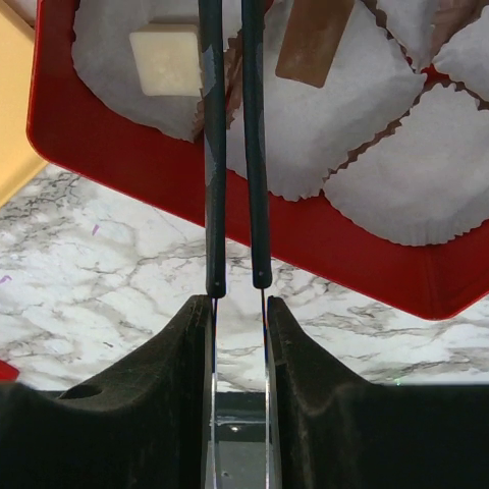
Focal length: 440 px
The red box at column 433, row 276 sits 12.2 cm from the gripper's fingertips.
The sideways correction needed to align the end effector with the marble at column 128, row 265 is 8.6 cm left.
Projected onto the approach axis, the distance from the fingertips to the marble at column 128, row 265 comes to 11.2 cm.
